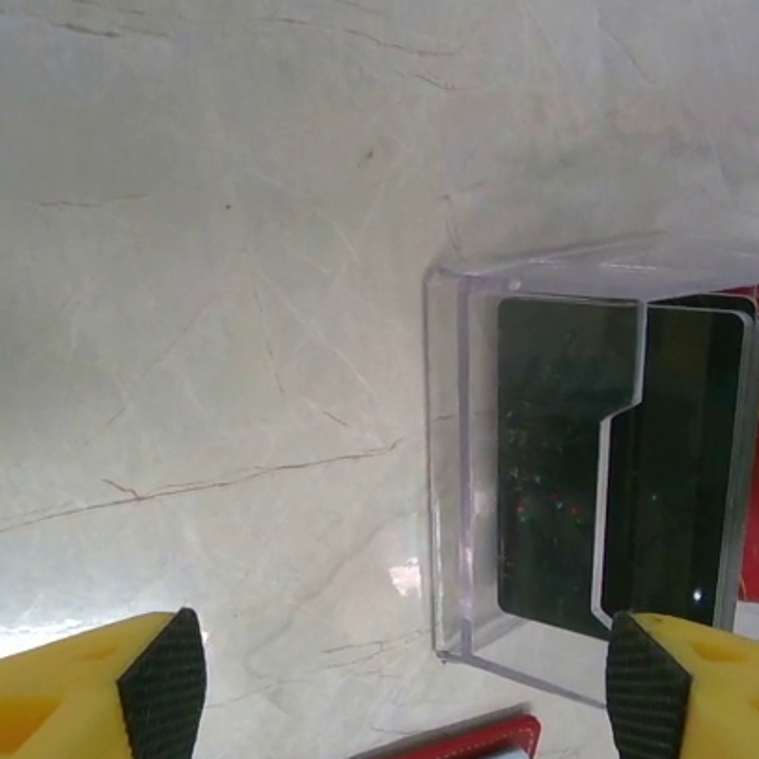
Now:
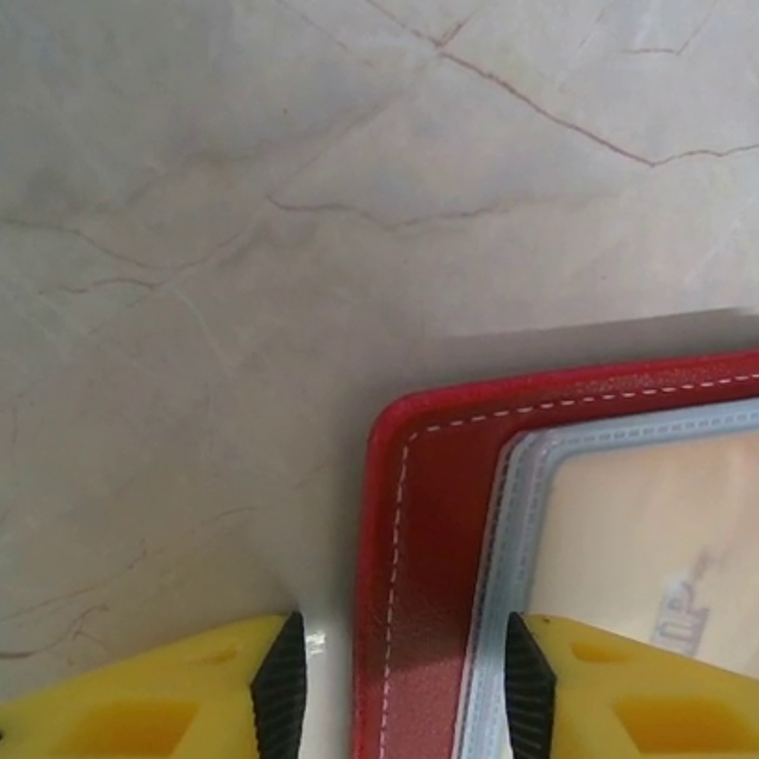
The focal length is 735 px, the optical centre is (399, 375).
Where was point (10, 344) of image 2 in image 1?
out of view
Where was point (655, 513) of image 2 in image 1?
out of view
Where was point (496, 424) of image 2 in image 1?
out of view
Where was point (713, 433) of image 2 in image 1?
out of view
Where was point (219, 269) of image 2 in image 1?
out of view
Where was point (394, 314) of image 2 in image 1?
out of view
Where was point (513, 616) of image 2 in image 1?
on the gripper
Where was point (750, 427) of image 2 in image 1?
out of view
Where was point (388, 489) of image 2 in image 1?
out of view
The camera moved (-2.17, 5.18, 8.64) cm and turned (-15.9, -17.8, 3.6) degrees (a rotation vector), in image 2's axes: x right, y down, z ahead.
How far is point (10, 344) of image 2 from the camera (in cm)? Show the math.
In image 1: out of view, so can't triangulate
Depth ~ 6.5 cm
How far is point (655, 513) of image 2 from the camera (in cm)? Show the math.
In image 1: out of view, so can't triangulate
Depth ~ 9.5 cm
